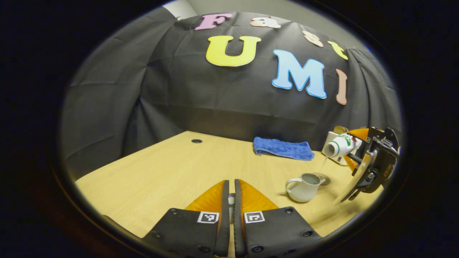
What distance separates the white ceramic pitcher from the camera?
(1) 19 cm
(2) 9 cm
1
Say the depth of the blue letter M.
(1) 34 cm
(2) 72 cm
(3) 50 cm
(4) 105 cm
3
